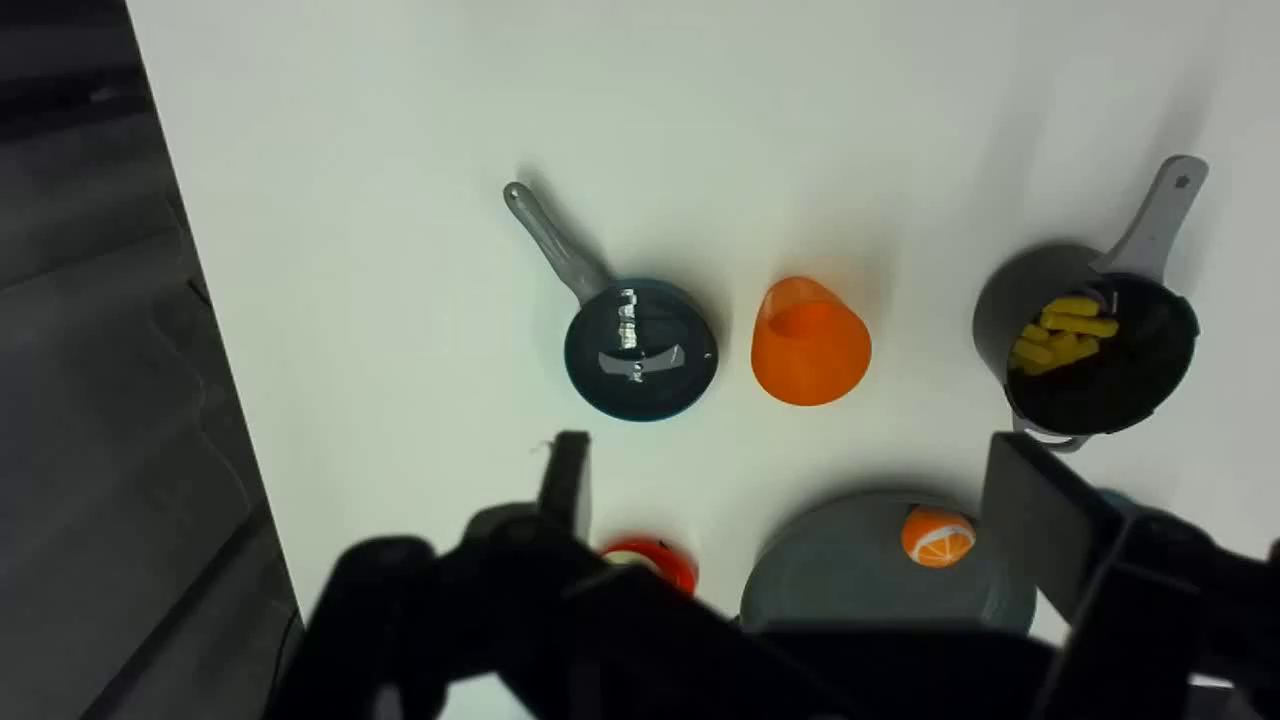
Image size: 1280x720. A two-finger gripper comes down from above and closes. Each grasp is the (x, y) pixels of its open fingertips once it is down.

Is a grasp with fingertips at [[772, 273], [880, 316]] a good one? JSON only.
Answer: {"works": true}

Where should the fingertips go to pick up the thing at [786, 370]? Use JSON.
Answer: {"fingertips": [[743, 357], [870, 319]]}

